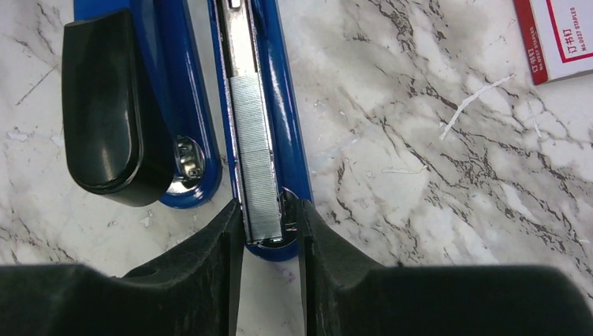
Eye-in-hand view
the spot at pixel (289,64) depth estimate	6in
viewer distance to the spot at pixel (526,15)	6in
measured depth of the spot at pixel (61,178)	7in
